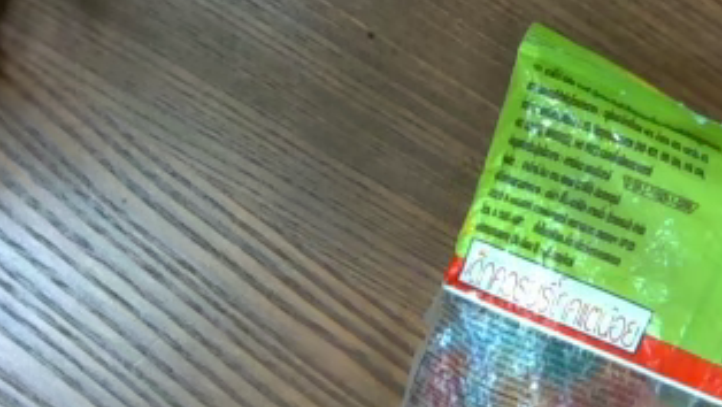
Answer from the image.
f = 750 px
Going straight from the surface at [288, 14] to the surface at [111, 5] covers 0.050 m.
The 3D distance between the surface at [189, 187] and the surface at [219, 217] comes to 0.012 m.
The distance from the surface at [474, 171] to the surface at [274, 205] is 0.058 m.
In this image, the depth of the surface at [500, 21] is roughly 0.201 m.
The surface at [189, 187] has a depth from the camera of 0.223 m.
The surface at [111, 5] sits 0.217 m from the camera.
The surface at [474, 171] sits 0.209 m from the camera.
